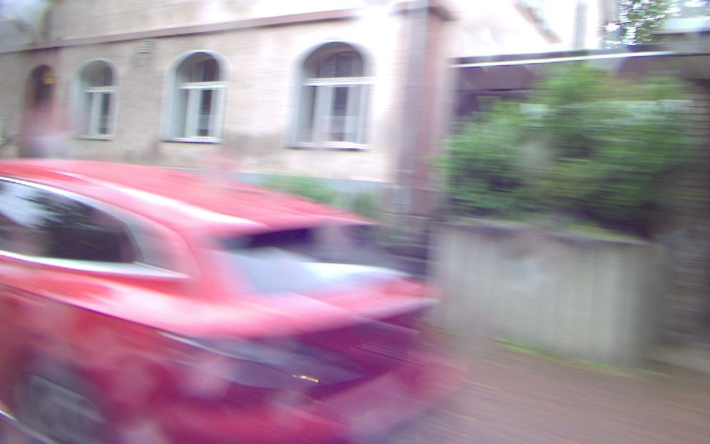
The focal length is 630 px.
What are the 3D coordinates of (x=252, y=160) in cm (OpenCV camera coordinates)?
(-185, -108, 1125)

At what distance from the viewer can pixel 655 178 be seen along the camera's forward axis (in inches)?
261

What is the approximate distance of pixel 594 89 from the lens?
7.68 m

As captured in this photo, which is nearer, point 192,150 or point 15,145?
point 192,150

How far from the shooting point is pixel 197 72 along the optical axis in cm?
1251

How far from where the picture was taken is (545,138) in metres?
7.32

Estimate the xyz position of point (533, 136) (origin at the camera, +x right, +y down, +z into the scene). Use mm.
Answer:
(2175, -1008, 7568)

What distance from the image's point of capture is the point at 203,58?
40.9 ft

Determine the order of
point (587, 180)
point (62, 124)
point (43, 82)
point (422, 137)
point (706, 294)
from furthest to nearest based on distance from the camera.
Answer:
point (43, 82) > point (62, 124) > point (422, 137) > point (706, 294) > point (587, 180)

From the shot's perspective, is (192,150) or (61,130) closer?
(192,150)

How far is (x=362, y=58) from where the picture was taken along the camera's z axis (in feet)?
34.5

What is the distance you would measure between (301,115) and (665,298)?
6.46 metres

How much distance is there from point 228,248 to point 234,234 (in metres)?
0.06

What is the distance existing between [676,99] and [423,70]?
3.71 metres

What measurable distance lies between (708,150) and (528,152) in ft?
6.96

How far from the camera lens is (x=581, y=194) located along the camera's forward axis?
269 inches

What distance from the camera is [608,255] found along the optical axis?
6173mm

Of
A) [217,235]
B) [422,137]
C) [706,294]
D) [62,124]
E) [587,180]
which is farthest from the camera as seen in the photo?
[62,124]

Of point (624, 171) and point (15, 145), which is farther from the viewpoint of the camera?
point (15, 145)

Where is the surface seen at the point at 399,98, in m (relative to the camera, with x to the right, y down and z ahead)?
(0.69, -1.85, 9.66)

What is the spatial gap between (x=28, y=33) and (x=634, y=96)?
14.3 metres

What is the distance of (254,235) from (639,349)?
201 inches

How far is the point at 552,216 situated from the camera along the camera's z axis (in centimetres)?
679
